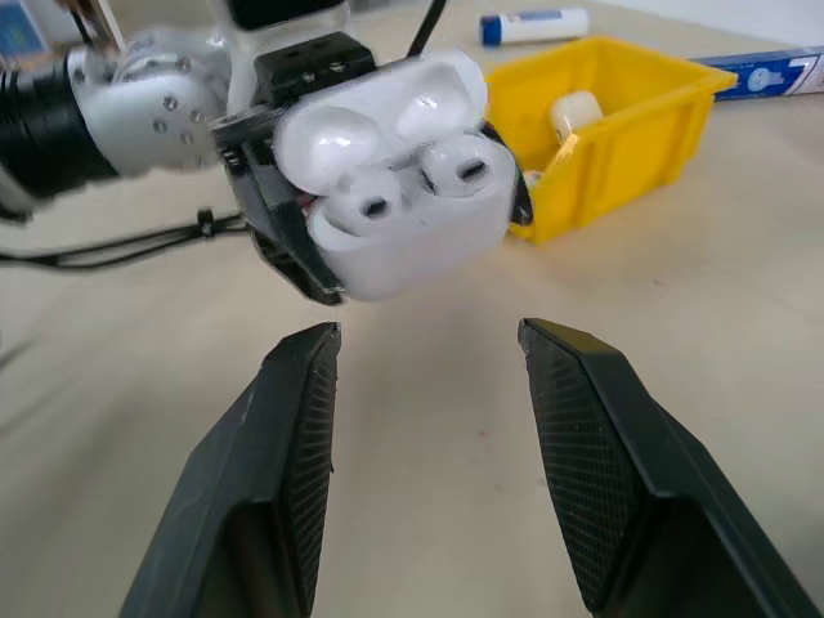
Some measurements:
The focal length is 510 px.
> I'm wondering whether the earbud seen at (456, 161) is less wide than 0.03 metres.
Yes
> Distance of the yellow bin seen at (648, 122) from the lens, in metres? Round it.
0.34
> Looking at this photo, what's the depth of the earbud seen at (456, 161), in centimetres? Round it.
13
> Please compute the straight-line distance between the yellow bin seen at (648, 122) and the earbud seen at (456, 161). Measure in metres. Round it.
0.27
